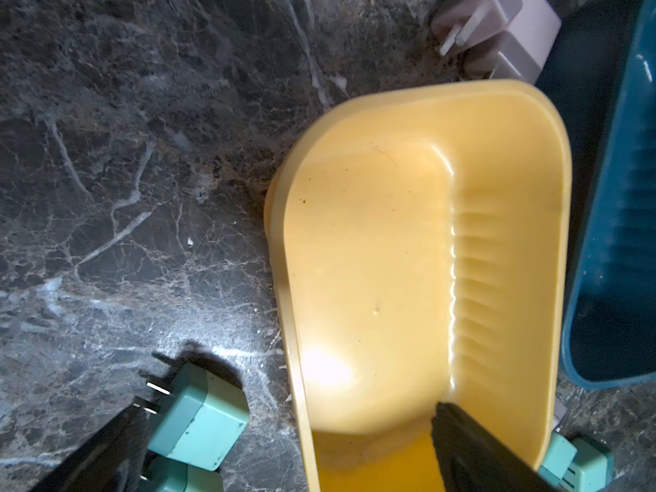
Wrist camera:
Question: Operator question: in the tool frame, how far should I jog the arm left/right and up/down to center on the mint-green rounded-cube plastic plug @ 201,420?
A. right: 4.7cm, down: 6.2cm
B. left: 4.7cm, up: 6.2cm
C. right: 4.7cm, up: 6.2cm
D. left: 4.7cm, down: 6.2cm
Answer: D

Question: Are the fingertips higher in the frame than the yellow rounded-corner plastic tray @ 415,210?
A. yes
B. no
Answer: B

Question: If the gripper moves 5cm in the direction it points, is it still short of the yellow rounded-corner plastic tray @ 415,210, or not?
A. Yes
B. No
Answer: A

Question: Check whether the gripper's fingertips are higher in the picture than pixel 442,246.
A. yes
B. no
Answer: B

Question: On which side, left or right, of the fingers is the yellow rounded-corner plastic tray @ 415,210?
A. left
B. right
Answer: B

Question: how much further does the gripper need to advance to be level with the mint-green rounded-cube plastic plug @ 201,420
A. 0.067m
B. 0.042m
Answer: B

